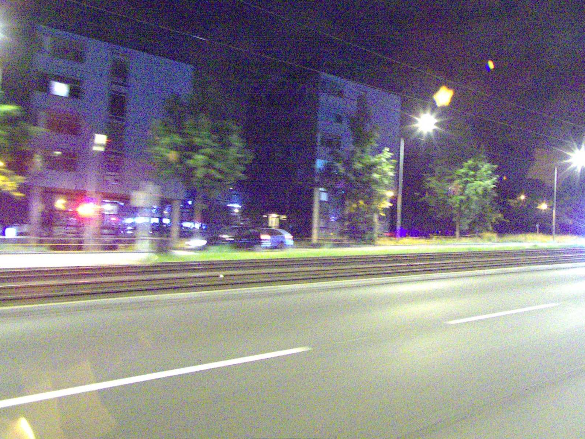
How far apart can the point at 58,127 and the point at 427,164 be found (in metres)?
42.4

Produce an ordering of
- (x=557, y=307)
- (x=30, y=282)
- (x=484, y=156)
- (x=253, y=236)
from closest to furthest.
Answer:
1. (x=557, y=307)
2. (x=30, y=282)
3. (x=253, y=236)
4. (x=484, y=156)

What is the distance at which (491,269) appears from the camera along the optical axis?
11.6 meters

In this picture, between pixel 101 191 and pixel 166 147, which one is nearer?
pixel 166 147

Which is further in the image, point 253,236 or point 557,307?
point 253,236

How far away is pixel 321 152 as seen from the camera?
154 feet

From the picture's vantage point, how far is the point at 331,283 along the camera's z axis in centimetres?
825

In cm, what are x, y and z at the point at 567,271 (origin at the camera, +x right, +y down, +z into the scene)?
(873, 158, 1140)

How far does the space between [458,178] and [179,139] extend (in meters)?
30.7

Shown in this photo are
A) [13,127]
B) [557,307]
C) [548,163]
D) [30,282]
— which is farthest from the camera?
[548,163]

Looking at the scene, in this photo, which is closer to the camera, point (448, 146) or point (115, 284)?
point (115, 284)

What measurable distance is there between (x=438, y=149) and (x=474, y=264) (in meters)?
33.1

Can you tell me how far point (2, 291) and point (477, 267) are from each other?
12323 millimetres

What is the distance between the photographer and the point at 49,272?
1058cm

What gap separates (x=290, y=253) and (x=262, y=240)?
3652mm

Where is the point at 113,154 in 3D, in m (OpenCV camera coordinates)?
(-17.63, -6.16, 35.51)

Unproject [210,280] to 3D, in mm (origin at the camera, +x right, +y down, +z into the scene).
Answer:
(-1830, 1306, 8025)

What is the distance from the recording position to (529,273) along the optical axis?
35.5 ft

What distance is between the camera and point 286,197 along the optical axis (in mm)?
53569

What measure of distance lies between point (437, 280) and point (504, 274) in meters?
2.83

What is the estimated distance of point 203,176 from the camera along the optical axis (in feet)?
87.6

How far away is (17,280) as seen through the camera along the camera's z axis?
28.2ft

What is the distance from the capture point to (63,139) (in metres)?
33.7
